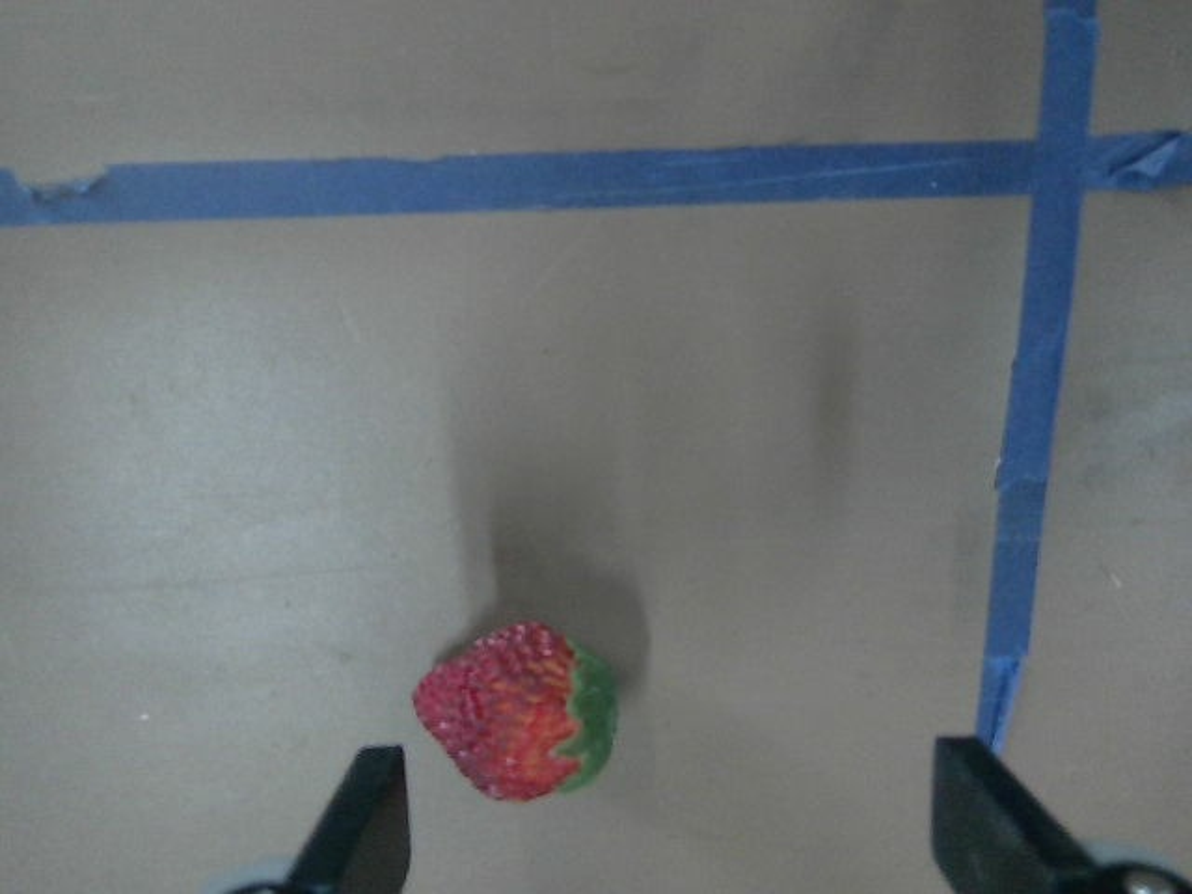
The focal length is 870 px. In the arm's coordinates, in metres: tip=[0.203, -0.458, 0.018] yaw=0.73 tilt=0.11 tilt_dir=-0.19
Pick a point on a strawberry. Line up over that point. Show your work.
Strawberry: at (518, 708)
Going straight down, the gripper lands at: (648, 696)
Offset right in the picture ~ -0.026 m
Offset up in the picture ~ 0.013 m
Picture right, in the arm's axes = (cos(yaw), sin(yaw)) = (cos(0.73), sin(0.73)) = (0.745, 0.667)
Picture up, in the arm's axes = (-sin(yaw), cos(yaw)) = (-0.667, 0.745)
Move = offset right * picture right + offset up * picture up = -0.026 * (0.745, 0.667) + 0.013 * (-0.667, 0.745) = (-0.028, -0.008) m
New position = tip + move = (0.203, -0.458) + (-0.028, -0.008) = (0.175, -0.466) m
Length of the move = sqrt((-0.028)**2 + (-0.008)**2) = 0.029 m
Lined up already (within 0.02 m)? 0.029 >= 0.02, so no
